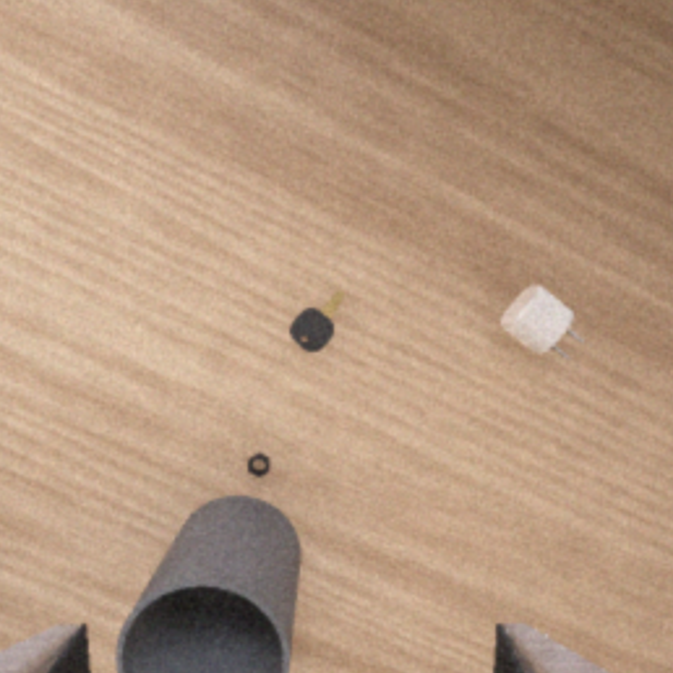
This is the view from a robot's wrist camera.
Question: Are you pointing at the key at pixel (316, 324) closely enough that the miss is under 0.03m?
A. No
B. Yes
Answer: A

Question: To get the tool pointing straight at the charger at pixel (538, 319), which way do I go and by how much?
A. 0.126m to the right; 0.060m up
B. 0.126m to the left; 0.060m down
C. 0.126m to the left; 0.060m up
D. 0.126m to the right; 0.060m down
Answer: A

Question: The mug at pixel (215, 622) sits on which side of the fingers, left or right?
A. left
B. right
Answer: A

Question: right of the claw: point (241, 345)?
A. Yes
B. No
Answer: B

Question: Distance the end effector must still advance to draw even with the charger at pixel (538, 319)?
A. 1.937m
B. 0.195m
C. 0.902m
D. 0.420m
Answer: B

